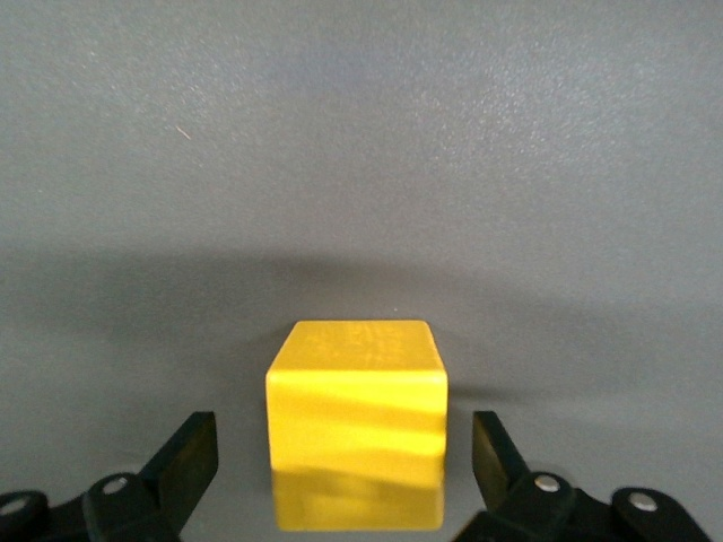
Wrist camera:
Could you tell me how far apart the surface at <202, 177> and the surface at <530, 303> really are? 13.0 cm
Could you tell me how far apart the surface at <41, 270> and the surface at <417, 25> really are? 16.4 cm
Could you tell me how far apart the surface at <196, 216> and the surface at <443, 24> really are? 11.0 cm
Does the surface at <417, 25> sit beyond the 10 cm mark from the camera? yes
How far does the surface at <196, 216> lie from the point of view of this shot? 16.0 cm
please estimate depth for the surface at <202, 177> 15.8 cm
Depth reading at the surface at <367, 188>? 15.8 cm
